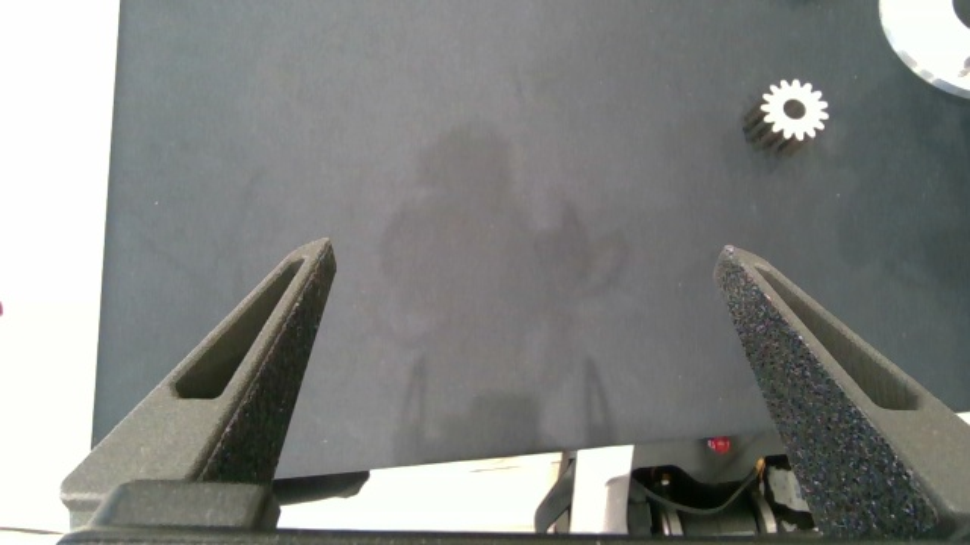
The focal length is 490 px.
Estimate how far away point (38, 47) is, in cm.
37.3
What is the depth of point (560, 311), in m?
0.32
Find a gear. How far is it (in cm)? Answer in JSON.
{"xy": [782, 121], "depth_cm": 31.5}
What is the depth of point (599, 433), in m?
0.31
